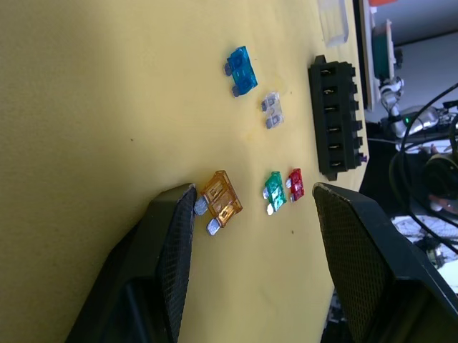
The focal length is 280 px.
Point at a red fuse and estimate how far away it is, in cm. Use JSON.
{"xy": [295, 184], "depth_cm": 17.5}
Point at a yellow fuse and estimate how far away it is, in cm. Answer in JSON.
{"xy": [218, 198], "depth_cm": 10.4}
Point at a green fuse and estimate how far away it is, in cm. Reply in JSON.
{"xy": [273, 192], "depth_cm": 14.5}
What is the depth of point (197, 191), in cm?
9.7
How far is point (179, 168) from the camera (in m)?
0.092
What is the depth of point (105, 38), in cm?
7.2
